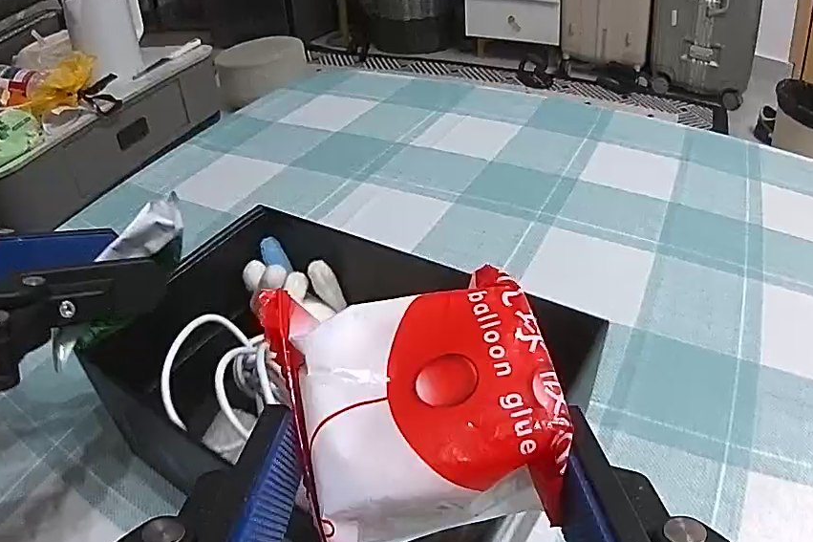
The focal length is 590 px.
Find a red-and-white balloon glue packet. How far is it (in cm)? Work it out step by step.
Pixel: (429, 406)
Edge pixels: (300, 438), (555, 370)
Apparent size = √((555 - 300)² + (438 - 370)²) = 264 px
True size ≈ 5.0 cm
Distance from the camera = focal length × true size / apparent size = 590 × 5.0 / 264 = 11.2 cm
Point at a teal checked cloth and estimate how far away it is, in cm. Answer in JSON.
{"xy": [795, 376], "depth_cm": 27.1}
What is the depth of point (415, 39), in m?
2.06
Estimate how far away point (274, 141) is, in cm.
51.5
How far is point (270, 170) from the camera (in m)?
0.47
